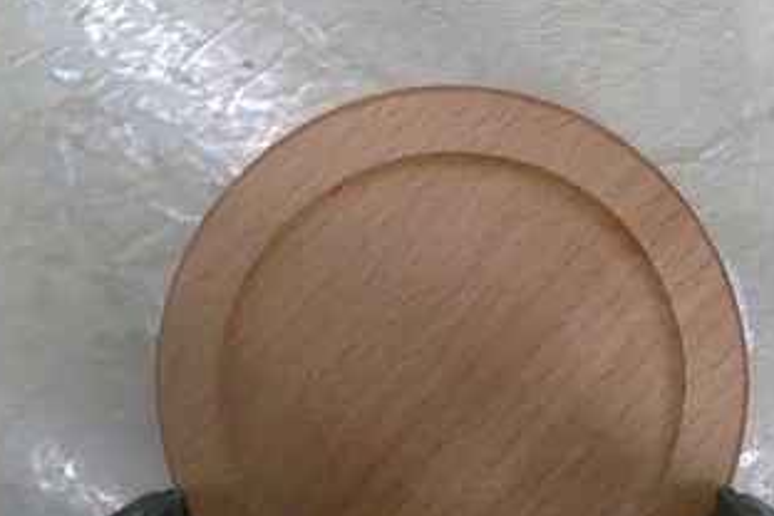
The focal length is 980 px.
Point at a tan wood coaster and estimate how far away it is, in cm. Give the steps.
Position in the image: (455, 385)
Edges: (189, 246), (707, 514)
Apparent size = √((707 - 189)² + (514 - 246)²) = 583 px
Physical size ≈ 8.8 cm
Distance = focal length · physical size / apparent size = 980 · 8.8 / 583 = 14.8 cm
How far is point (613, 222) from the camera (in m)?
0.149
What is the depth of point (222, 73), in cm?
15.2
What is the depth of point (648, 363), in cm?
14.9
